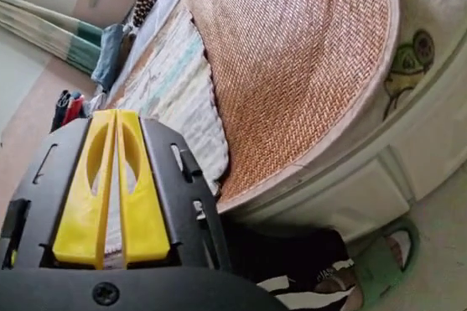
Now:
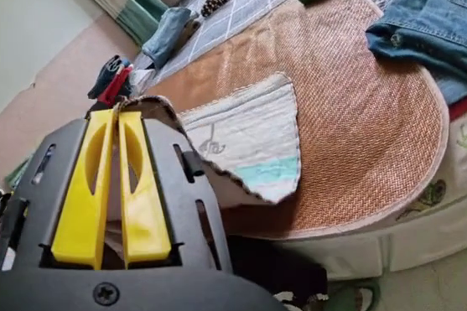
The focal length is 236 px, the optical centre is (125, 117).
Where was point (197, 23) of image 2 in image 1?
[132, 36]
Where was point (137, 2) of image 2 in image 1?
[80, 38]
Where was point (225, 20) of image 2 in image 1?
[154, 21]
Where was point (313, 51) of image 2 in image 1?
[221, 1]
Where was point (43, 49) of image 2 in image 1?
[1, 106]
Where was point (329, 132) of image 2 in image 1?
[251, 62]
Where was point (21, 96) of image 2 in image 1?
out of view
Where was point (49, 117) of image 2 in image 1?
[24, 172]
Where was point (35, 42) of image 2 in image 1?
out of view
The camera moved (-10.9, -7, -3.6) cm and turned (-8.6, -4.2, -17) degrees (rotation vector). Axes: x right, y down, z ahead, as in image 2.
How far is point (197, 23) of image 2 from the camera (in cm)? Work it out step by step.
In image 1: (132, 36)
Lens distortion: too large to triangulate
Depth by eye ≈ 118.5 cm
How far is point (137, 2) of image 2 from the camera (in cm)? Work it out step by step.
In image 1: (80, 38)
Lens distortion: too large to triangulate
Depth by eye ≈ 219.6 cm
